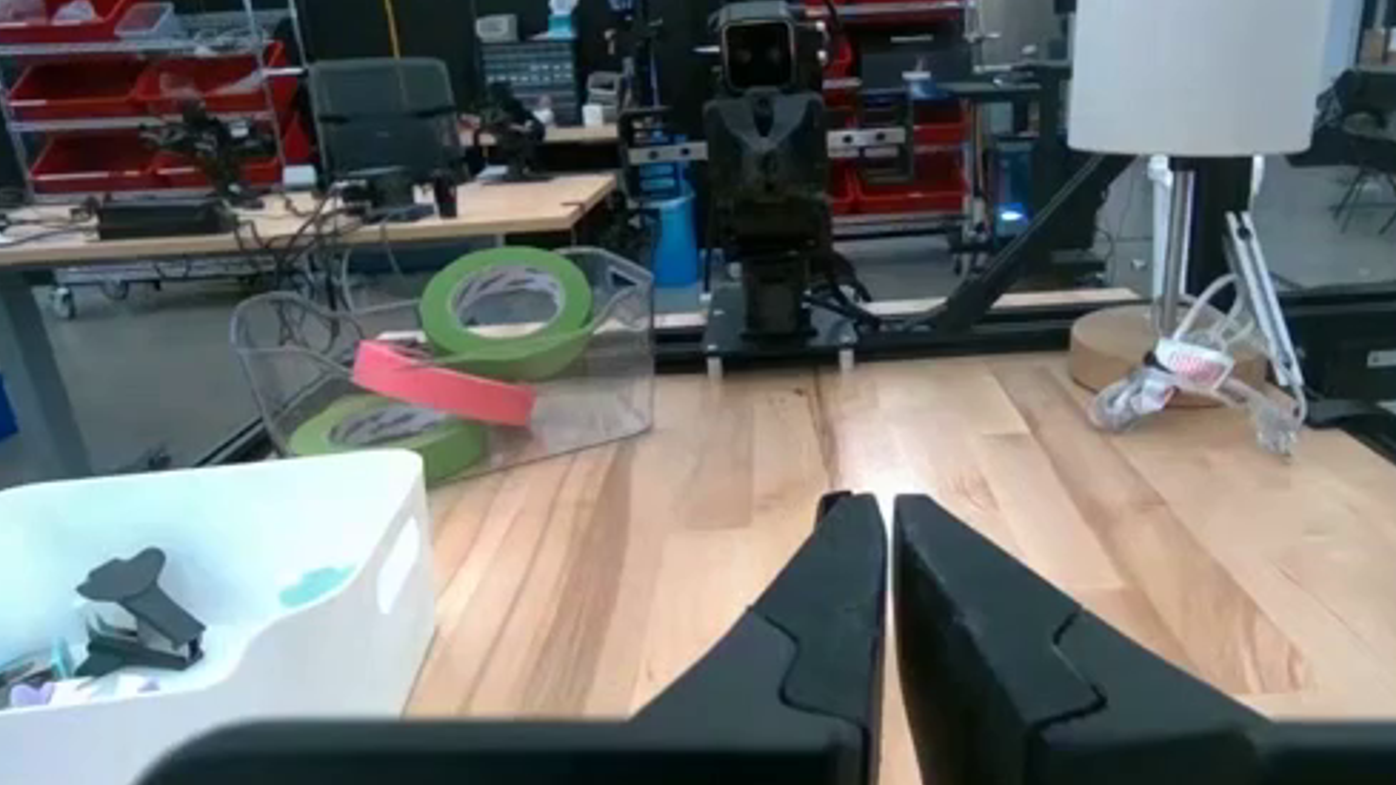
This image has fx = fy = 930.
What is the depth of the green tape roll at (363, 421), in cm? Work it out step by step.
True size ≈ 11.0 cm
Edge pixels: (309, 419), (482, 457)
Apparent size = sqrt((482 - 309)^2 + (457 - 419)^2) = 177 px
Distance = focal length * true size / apparent size = 930 * 11.0 / 177 = 57.8 cm
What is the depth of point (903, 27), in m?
4.53
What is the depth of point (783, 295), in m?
0.75
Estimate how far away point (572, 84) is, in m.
4.67
